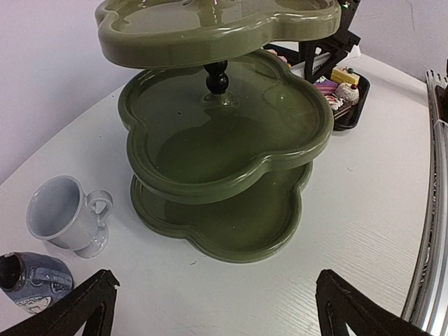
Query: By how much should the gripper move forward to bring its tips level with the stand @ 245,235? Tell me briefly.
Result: Around 0.164m forward.
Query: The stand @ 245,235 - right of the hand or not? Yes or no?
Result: Yes
